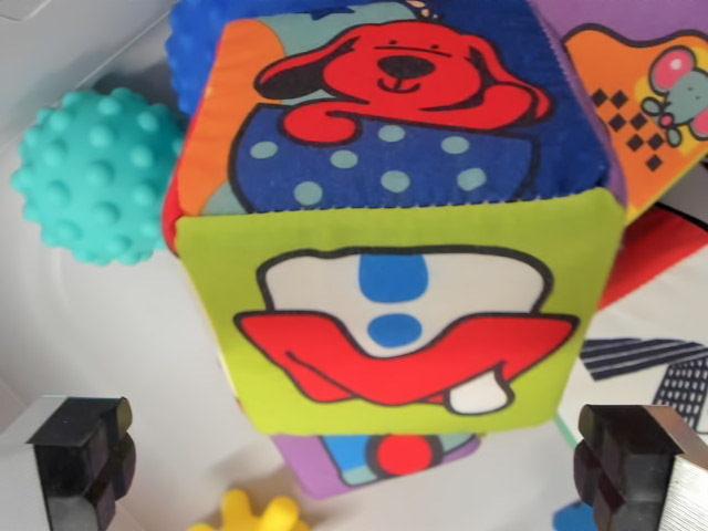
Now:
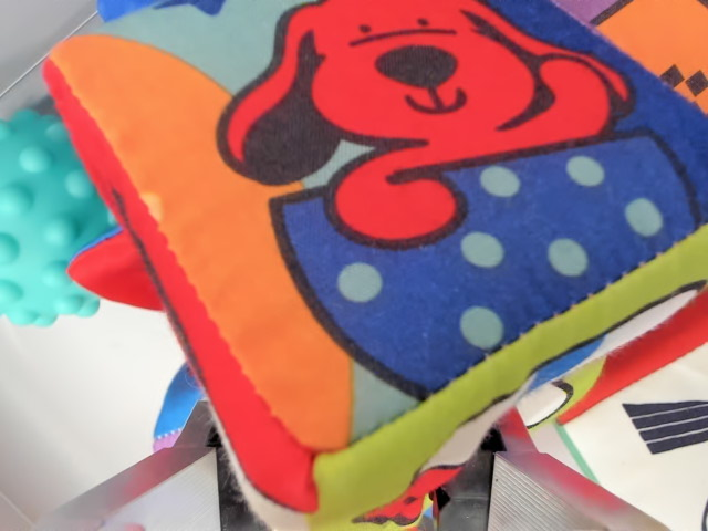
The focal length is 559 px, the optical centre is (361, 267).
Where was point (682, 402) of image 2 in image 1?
[617, 339]
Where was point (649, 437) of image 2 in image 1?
[592, 367]
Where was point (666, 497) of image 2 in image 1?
hidden
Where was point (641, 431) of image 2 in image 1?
[585, 363]
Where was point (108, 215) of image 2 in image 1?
hidden
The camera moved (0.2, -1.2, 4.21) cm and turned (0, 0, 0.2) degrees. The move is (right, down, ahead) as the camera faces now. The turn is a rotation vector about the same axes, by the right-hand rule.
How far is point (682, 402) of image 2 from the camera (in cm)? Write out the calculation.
In image 1: (617, 339)
Lens distortion: small
With the camera's turn undone = (617, 339) rotated by (0, 0, -0.2) degrees = (617, 338)
Parallax in x = 617 − 682 = -65 px
Pixels from centre = 617 − 361 = 256 px
Depth = (focal length × move right − pixels from centre × move ahead) / parallax = (559 × 0.2 − 256 × 4.21) / (-65) = (111.8 − 1077.76) / (-65) = -965.96 / (-65) = 14.9 cm
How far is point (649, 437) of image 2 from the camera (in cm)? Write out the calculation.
In image 1: (592, 367)
Lens distortion: small
With the camera's turn undone = (592, 367) rotated by (0, 0, -0.2) degrees = (592, 366)
Parallax in y = 366 − 437 = -71 px
Pixels from centre = 366 − 267 = 99 px
Depth = (focal length × move down − pixels from centre × move ahead) / parallax = (559 × (-1.2) − 99 × 4.21) / (-71) = (-670.8 − 416.79) / (-71) = -1087.59 / (-71) = 15.3 cm
